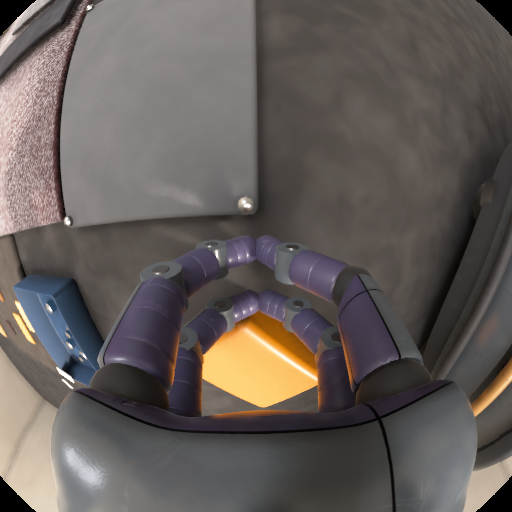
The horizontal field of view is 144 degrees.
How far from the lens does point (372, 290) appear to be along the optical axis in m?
0.068

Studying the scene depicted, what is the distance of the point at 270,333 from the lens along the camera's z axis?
0.567 feet

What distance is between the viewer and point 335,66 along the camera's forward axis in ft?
0.388

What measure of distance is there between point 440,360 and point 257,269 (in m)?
0.280

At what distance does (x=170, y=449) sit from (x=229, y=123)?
17.4cm

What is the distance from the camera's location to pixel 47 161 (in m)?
0.130

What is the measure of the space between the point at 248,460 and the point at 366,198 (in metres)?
0.202

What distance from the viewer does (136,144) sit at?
0.443 feet

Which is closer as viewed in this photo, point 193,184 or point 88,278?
point 193,184

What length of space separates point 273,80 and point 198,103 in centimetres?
6.7

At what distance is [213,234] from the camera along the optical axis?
182 mm

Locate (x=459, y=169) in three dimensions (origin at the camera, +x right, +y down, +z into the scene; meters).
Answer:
(0.256, -0.109, 0.146)

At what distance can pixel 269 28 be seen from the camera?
10.2 centimetres

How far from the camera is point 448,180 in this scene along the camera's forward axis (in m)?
0.154

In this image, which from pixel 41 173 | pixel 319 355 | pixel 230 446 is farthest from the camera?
pixel 41 173

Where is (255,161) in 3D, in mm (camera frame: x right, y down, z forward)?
(0, -73, 147)

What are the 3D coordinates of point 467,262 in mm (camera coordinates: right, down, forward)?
(247, 8, 145)

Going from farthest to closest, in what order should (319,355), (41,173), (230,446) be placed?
(41,173)
(319,355)
(230,446)

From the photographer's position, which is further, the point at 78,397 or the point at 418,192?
the point at 418,192

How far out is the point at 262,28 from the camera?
0.103 meters

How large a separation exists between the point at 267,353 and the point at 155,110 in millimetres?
232

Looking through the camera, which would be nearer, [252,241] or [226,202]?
[252,241]

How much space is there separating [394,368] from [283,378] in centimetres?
17.8
